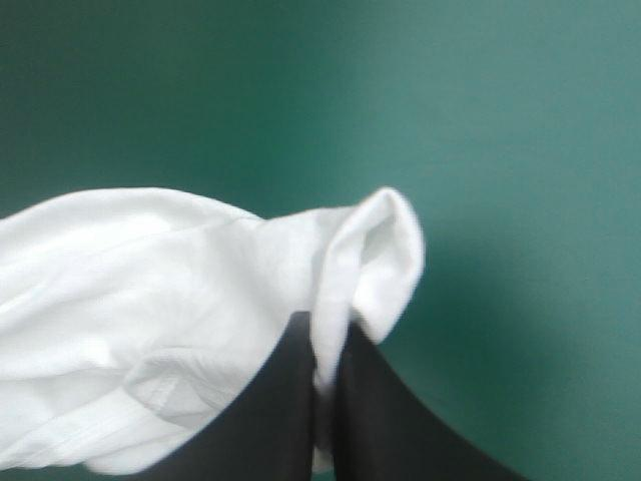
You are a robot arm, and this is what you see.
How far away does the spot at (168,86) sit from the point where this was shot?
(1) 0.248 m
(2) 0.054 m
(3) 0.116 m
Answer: 1
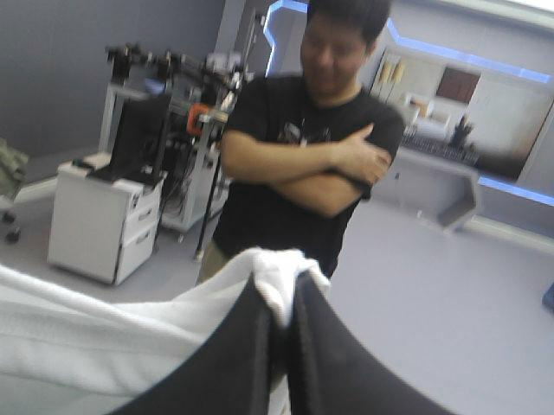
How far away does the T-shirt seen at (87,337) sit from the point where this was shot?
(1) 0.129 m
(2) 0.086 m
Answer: 1
